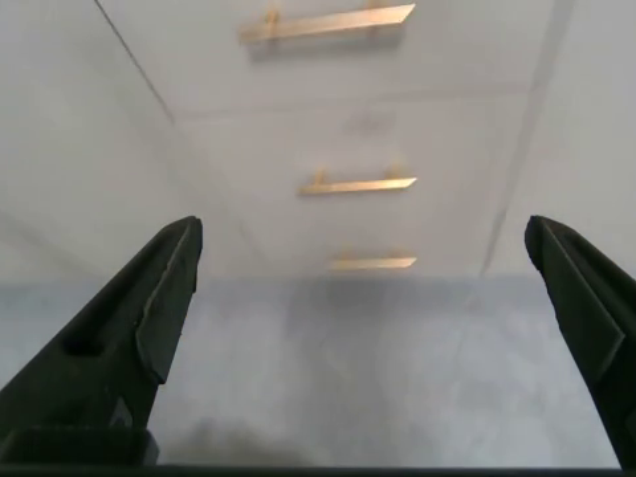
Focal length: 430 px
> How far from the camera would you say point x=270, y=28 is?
38.4 cm.
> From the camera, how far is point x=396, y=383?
83.9 cm.
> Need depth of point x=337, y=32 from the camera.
38.5 cm.
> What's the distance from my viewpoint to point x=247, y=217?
66.7 cm.
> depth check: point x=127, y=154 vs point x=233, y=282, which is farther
Point x=233, y=282.
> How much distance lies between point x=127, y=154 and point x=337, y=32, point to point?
31.4 cm.
